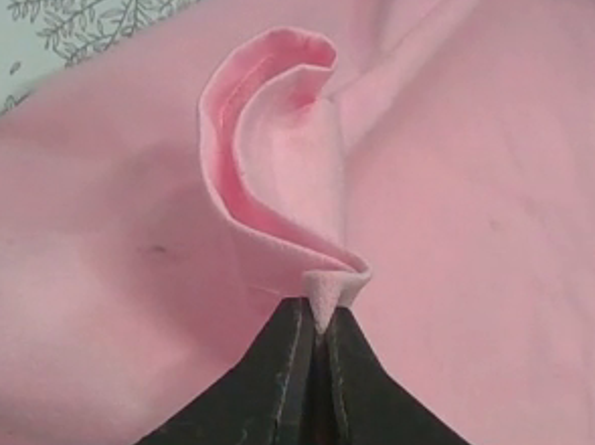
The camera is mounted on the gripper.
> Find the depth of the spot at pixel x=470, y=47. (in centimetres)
Around 41.6 cm.
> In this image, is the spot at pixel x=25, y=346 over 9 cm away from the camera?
Yes
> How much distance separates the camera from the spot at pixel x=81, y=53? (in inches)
The camera is 11.5 in from the spot at pixel x=81, y=53.
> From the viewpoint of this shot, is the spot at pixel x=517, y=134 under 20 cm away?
No
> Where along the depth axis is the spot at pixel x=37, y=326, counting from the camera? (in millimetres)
It's roughly 205 mm from the lens.
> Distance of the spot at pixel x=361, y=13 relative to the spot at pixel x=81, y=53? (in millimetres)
Close to 144 mm.
